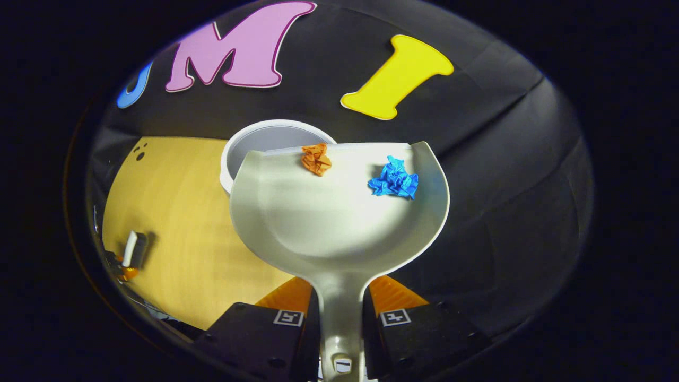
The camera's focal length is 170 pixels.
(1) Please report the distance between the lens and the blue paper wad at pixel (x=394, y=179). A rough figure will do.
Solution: It's 17cm away.
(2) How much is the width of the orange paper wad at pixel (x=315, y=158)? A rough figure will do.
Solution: Around 3cm across.
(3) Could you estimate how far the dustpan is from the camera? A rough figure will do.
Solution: 16cm from the camera.
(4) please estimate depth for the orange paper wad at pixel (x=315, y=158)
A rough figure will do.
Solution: Depth: 18cm.
